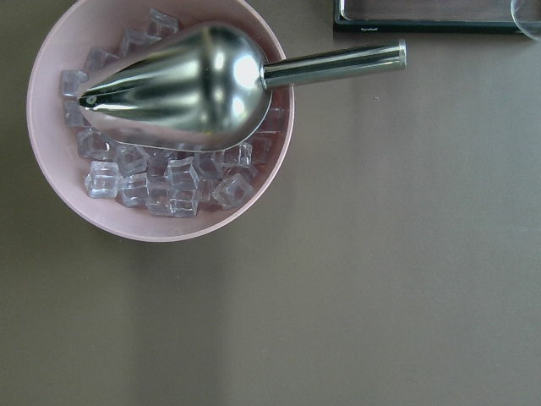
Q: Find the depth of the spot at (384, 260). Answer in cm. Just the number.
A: 38.1
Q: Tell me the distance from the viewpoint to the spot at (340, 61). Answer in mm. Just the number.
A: 258
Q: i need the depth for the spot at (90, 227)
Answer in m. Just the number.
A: 0.390
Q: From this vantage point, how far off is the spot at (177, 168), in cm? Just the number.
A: 32.8
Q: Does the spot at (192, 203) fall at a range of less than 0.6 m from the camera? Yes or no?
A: Yes.
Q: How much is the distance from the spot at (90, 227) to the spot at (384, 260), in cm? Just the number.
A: 29.2
